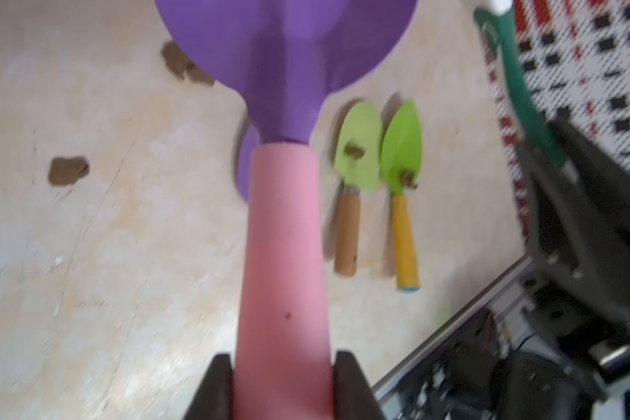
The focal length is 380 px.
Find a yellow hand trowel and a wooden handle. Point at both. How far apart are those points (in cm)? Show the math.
Yellow hand trowel: pixel (361, 125), depth ≈ 43.4 cm
Wooden handle: pixel (350, 195), depth ≈ 40.4 cm
Offset in the image plane ≈ 7.5 cm
Depth offset = 43.4 − 40.4 = 3.0 cm
Straight-line distance = √(offset in the image plane² + depth offset²) = √(7.5² + 3.0²) = 8.1 cm
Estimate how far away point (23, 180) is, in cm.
26.8
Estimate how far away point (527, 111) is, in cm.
18.8
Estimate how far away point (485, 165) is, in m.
0.571
